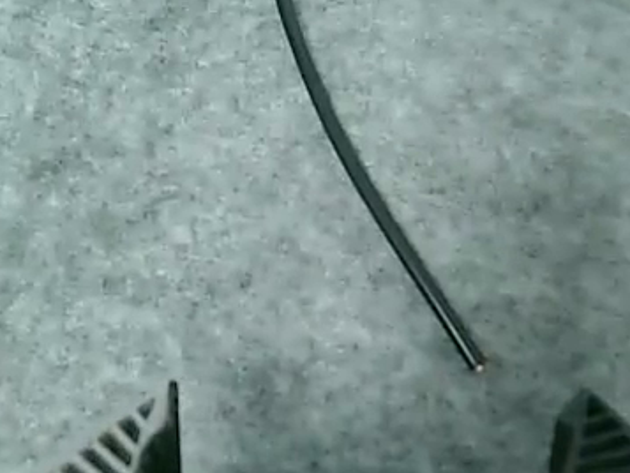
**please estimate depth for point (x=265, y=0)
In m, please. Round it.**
Its depth is about 0.19 m.

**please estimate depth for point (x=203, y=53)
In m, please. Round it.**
Its depth is about 0.19 m.

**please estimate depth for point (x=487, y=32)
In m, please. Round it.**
Its depth is about 0.19 m.

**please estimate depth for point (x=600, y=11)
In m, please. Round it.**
Its depth is about 0.19 m.

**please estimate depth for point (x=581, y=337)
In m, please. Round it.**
Its depth is about 0.18 m.

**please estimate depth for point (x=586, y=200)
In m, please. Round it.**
Its depth is about 0.18 m.

